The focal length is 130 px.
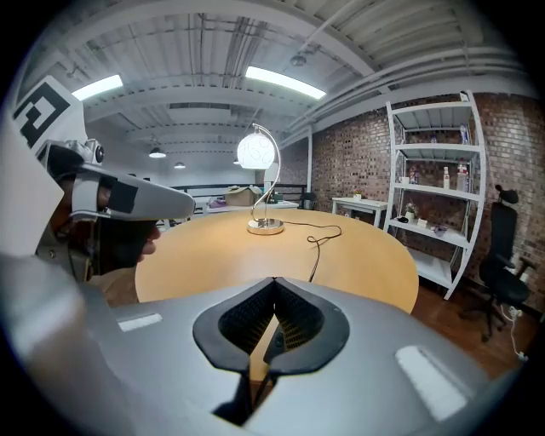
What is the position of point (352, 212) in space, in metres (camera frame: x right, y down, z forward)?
(1.540, -0.048, 2.263)

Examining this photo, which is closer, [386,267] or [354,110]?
[386,267]

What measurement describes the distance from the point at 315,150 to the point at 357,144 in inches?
47.17

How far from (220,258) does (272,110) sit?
3279 mm

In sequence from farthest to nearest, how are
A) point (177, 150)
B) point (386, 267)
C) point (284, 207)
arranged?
point (177, 150) → point (284, 207) → point (386, 267)

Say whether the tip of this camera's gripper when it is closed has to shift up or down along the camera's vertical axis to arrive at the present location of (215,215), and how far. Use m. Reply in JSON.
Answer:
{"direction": "up", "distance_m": 0.053}

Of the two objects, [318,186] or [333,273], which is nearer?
[333,273]

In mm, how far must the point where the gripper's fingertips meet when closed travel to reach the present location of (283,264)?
203

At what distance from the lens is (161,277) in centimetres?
21.1

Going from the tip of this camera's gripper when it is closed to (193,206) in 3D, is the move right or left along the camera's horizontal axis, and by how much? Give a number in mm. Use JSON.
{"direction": "left", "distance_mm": 73}

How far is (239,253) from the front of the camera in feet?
1.13

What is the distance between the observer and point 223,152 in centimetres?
509.0

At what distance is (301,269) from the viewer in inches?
10.78

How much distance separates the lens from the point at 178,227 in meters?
0.53

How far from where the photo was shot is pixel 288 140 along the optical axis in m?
3.96

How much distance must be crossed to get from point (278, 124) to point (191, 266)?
4055mm

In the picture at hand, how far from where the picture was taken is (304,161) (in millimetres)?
3483

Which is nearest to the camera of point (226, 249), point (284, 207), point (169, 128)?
point (226, 249)

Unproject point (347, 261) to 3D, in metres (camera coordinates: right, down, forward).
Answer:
(0.191, 0.121, 0.294)

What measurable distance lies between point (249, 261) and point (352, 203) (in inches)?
72.25

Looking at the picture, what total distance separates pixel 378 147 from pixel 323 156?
52.50 inches

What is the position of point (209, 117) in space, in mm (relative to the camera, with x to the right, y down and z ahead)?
(-1520, -2337, 2436)

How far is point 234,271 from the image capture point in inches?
10.49

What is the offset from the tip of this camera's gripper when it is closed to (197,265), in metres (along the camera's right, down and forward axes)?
(-0.179, 0.070, 0.168)

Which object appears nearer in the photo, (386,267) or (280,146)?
(386,267)

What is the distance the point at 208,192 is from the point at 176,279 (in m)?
5.07

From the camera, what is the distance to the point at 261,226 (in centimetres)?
49.8
